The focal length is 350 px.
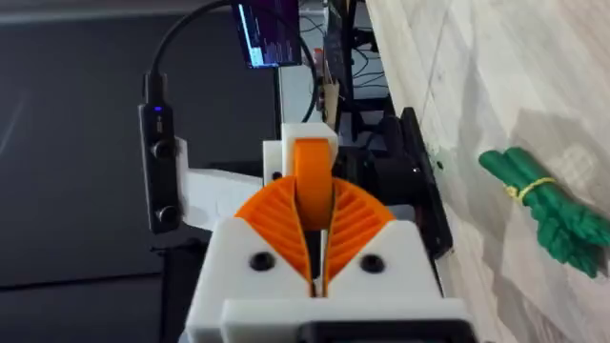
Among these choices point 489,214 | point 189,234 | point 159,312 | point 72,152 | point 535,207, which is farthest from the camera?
point 72,152

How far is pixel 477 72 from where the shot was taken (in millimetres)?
312

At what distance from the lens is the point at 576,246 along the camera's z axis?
0.192 meters

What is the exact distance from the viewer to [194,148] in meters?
2.691

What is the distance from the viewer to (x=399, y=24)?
0.508 m

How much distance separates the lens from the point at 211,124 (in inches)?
109.69

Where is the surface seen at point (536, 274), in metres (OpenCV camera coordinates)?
(0.166, 0.079, 0.254)

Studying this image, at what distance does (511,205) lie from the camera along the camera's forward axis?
10.94 inches

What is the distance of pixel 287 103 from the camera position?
281.5cm

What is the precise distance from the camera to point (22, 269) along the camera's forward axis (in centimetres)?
228.7

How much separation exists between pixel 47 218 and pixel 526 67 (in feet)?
9.785

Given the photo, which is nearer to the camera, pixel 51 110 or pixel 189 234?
pixel 189 234

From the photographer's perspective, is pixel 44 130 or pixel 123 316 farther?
pixel 44 130

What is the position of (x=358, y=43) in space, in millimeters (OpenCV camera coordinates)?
(136, -337, 951)

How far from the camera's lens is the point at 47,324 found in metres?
2.146

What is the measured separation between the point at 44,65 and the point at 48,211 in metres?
1.377

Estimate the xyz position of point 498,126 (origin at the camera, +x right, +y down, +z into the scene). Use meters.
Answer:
(0.156, -0.033, 0.287)

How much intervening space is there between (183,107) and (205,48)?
2.080 feet

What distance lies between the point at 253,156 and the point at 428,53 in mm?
2323

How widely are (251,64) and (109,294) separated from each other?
1.721 m

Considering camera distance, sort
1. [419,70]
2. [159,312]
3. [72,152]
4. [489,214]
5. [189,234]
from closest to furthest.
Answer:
[489,214], [419,70], [159,312], [189,234], [72,152]

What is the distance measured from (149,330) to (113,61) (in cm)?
223.3

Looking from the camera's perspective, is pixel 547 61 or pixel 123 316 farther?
pixel 123 316
